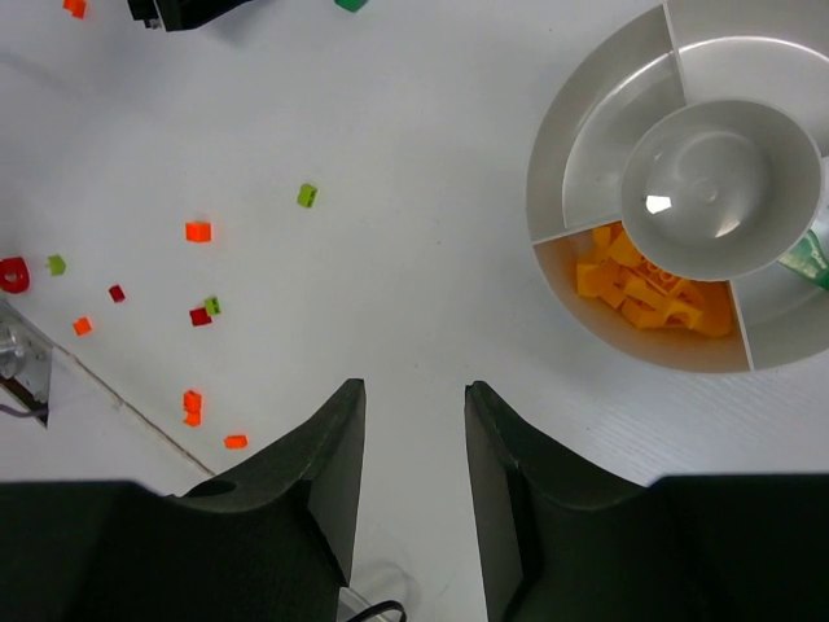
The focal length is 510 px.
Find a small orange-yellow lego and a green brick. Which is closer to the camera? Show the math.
Small orange-yellow lego: pixel (652, 297), depth ~ 24.6 cm
Green brick: pixel (306, 197), depth ~ 39.0 cm
Depths: 24.6 < 39.0
Closer: small orange-yellow lego
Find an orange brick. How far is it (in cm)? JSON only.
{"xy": [82, 324], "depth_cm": 56.9}
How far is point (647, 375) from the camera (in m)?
0.309
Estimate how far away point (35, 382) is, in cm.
62.4
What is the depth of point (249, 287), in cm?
44.3
